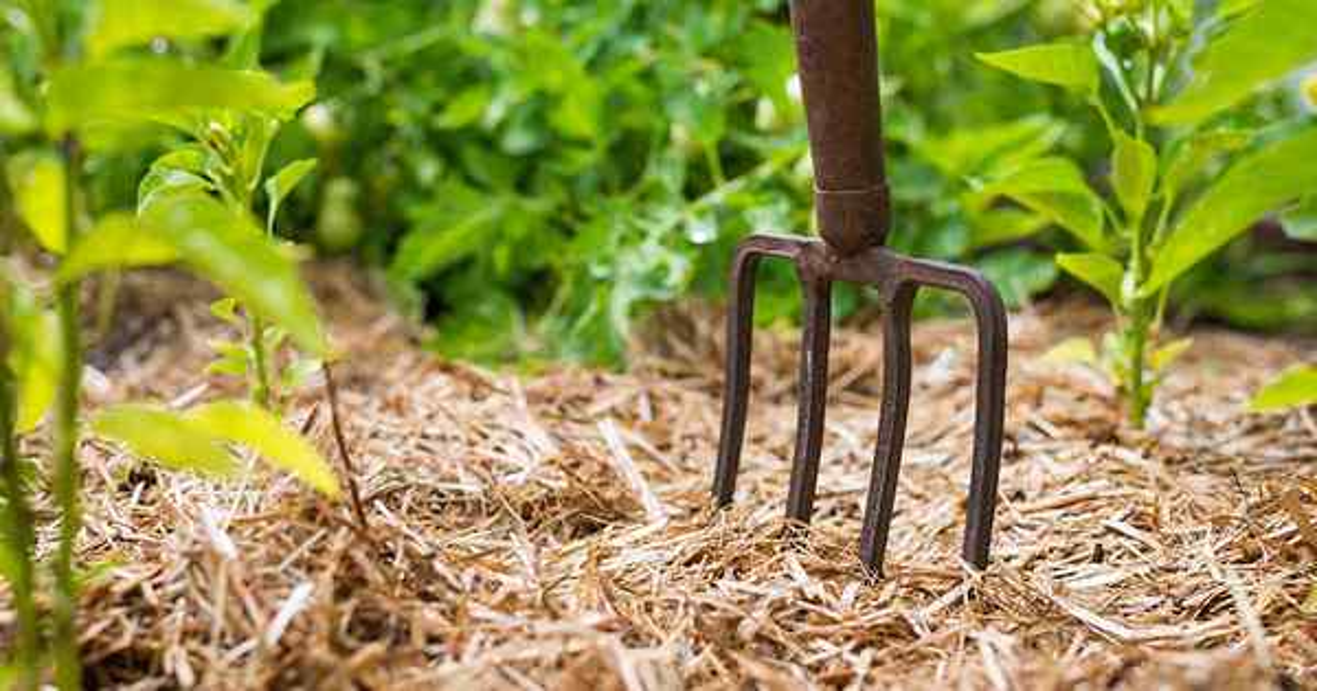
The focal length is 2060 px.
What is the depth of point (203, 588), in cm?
114.6
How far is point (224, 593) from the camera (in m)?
1.13
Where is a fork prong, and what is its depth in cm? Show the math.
Location: (890, 426)
Opposite edges: (874, 571), (905, 286)
Apparent size = sqrt((905 - 874)^2 + (571 - 286)^2) = 287 px
Actual size: about 18.1 cm
Distance = focal length * actual size / apparent size = 2060 * 18.1 / 287 = 129.9 cm
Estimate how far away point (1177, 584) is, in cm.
129.3
